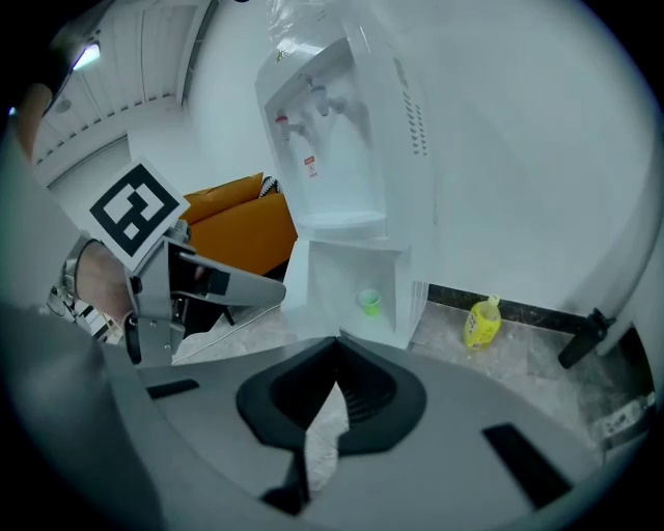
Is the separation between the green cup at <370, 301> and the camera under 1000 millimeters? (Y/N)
Y.
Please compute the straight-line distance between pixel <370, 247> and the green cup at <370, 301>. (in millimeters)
The segment joining pixel <370, 247> and the green cup at <370, 301> has a length of 292 millimeters.
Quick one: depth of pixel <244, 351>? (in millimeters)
Pixel <244, 351> has a depth from the camera of 580 millimeters.
